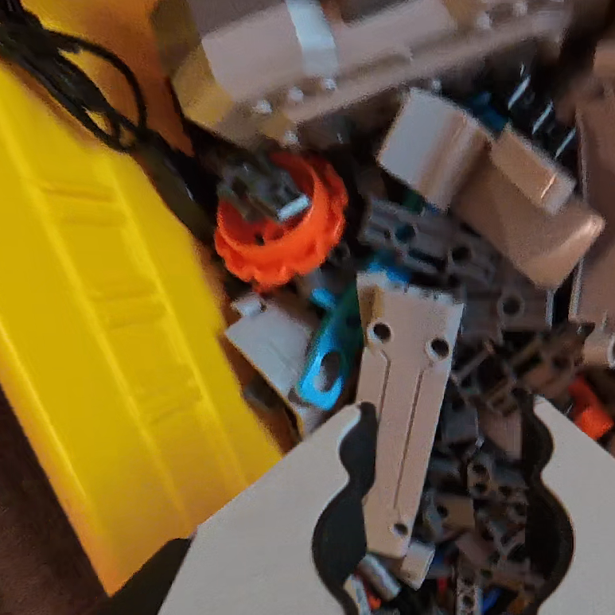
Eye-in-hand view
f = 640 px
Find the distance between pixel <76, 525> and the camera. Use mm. That's 138 millimeters.
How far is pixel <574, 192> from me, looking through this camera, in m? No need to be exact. I'd say 0.17 meters.
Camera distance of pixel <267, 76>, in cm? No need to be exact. It's 16 centimeters away.
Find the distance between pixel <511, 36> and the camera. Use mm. The depth is 156 millimeters.
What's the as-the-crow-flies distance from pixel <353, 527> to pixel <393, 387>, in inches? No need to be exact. They're about 3 inches apart.
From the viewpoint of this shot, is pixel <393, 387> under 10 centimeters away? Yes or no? No
